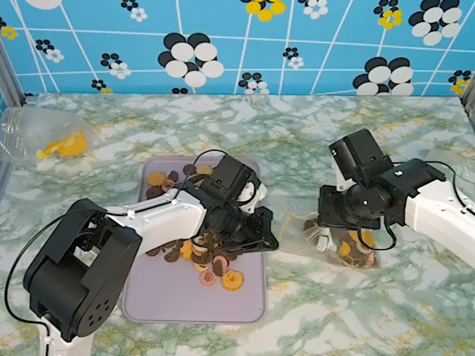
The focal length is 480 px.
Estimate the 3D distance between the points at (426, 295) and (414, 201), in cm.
42.1
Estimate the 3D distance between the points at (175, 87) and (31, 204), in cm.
45.9
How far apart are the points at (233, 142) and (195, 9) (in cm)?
32.2
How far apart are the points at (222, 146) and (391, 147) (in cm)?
40.1
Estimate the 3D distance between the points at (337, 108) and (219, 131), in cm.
31.4
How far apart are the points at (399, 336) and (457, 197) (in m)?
0.41
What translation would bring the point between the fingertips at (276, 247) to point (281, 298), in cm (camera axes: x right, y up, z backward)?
0.8, -9.6, 1.0
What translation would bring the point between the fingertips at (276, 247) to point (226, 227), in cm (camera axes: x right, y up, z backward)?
-9.8, 5.6, 10.6
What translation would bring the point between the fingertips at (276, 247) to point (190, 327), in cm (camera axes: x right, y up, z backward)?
-16.3, -13.6, 4.6
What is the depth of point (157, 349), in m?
0.84
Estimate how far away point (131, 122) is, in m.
1.18
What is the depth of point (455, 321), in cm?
87.0
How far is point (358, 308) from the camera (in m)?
0.89
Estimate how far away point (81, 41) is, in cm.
114.0
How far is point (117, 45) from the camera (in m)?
1.15
